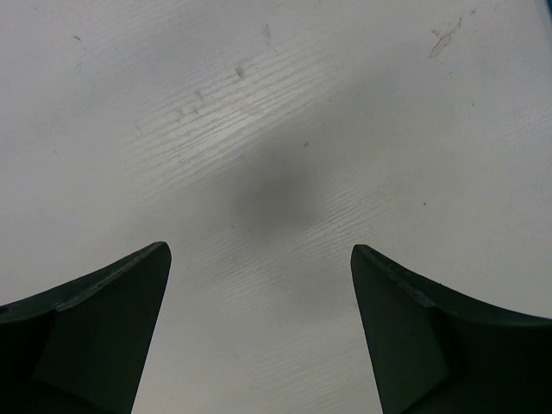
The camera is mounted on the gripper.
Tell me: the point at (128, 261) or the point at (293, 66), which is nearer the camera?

the point at (128, 261)

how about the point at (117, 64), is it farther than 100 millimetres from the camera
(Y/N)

Y

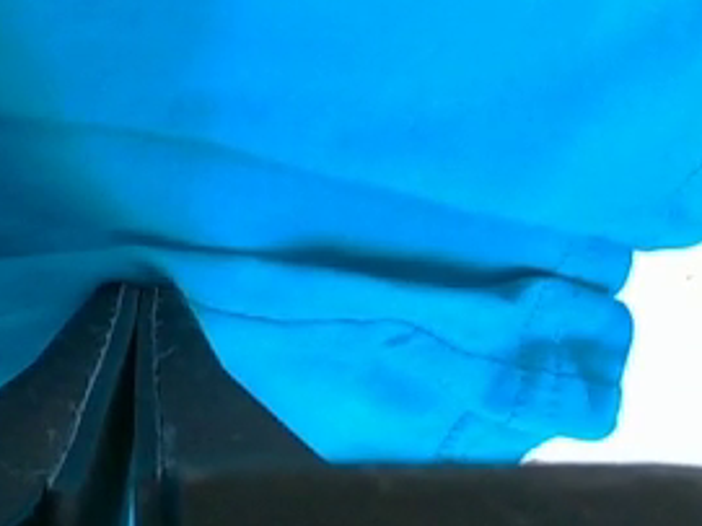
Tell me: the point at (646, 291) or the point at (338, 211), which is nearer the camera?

the point at (338, 211)

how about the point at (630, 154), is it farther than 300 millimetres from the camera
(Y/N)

N

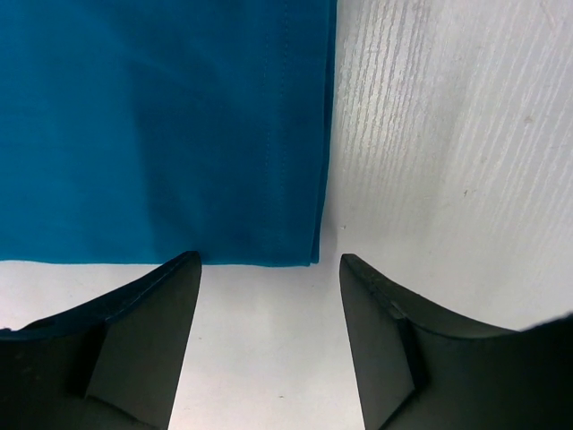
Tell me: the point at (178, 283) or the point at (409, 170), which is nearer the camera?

the point at (178, 283)

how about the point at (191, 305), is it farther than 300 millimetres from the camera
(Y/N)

N

